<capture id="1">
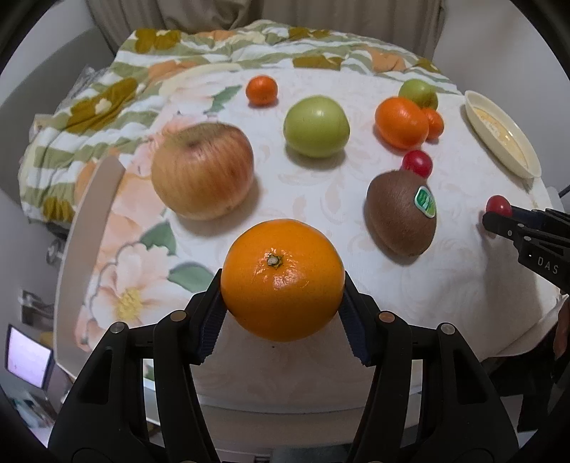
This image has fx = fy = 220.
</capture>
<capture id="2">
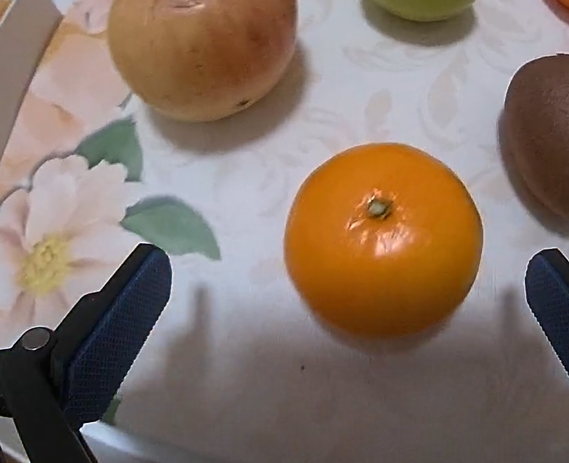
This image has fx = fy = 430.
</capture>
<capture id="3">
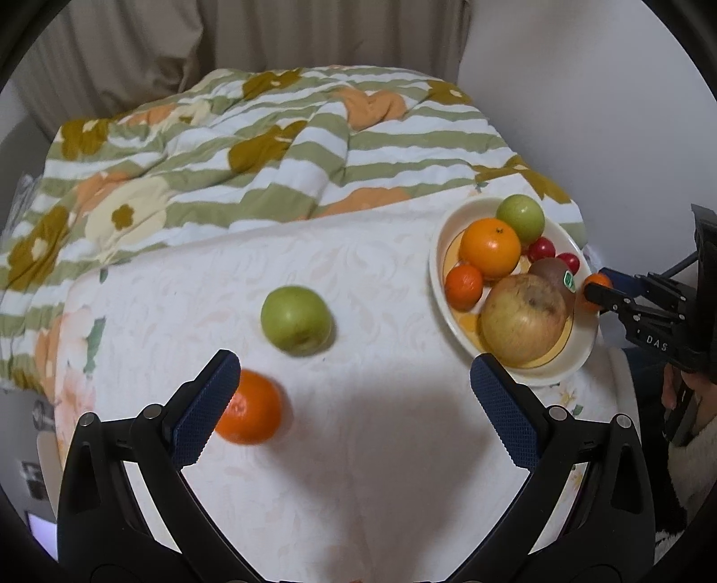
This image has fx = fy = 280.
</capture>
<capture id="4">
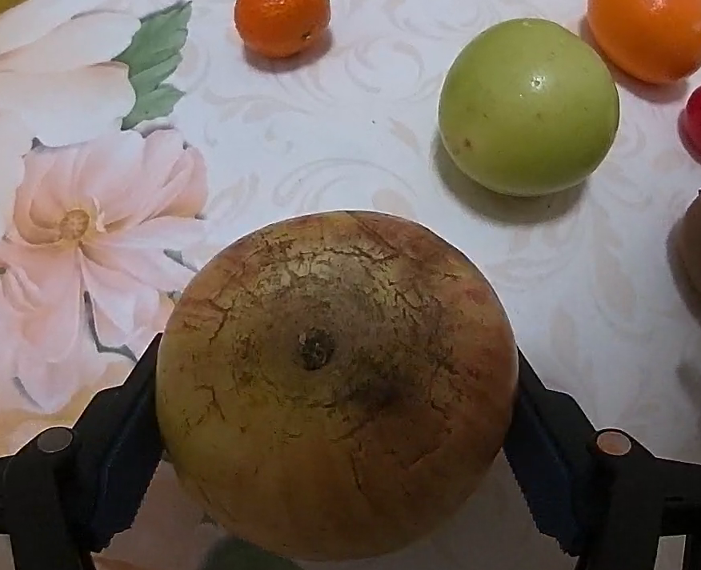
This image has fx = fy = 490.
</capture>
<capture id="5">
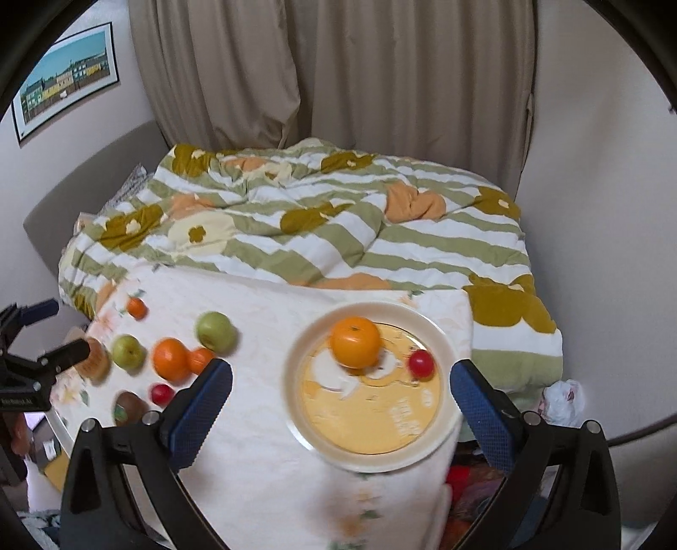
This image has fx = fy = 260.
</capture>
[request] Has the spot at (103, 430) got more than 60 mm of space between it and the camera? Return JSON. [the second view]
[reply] {"value": true}
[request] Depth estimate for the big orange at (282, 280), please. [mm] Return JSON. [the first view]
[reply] {"value_mm": 80}
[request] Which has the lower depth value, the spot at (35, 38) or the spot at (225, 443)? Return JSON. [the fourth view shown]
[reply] {"value": "spot at (225, 443)"}
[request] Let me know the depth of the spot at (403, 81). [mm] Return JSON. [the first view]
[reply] {"value_mm": 623}
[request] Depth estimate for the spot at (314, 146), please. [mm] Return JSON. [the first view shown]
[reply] {"value_mm": 160}
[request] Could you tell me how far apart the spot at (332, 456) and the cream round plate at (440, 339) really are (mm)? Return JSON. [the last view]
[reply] {"value_mm": 174}
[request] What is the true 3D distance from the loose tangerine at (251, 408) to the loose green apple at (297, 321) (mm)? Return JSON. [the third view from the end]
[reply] {"value_mm": 67}
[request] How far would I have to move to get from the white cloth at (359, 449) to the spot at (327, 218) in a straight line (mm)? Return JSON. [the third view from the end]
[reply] {"value_mm": 229}
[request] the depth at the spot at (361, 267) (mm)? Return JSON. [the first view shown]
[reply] {"value_mm": 143}
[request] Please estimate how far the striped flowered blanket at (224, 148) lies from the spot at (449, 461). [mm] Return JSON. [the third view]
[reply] {"value_mm": 714}
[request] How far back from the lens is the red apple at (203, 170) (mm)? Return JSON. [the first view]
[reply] {"value_mm": 112}
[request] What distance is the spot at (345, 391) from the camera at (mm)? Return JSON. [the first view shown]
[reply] {"value_mm": 102}
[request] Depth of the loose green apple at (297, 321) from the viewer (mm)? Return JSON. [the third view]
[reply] {"value_mm": 179}
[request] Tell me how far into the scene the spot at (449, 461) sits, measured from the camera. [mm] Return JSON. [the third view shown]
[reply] {"value_mm": 173}
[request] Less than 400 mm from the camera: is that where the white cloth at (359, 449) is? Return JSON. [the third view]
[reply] {"value": true}
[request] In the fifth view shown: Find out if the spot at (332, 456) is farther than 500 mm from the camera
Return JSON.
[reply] {"value": false}
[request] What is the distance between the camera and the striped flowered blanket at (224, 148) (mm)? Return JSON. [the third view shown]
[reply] {"value_mm": 562}
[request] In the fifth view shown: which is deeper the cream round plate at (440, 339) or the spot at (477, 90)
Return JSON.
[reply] {"value": "spot at (477, 90)"}
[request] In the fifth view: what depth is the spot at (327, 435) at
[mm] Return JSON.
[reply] {"value_mm": 241}
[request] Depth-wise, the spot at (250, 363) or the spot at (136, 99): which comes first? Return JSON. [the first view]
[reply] {"value": "spot at (250, 363)"}
